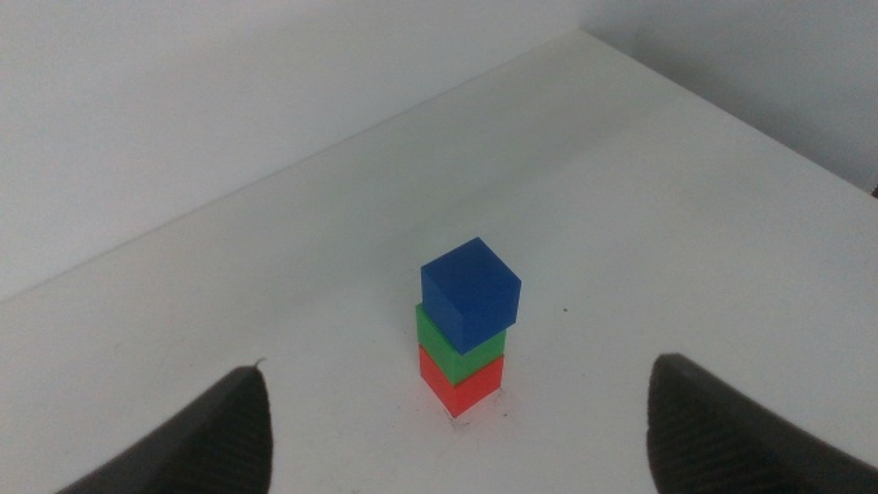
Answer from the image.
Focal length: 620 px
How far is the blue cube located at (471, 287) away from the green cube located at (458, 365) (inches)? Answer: 2.9
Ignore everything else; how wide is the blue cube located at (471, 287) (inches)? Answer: 2.7
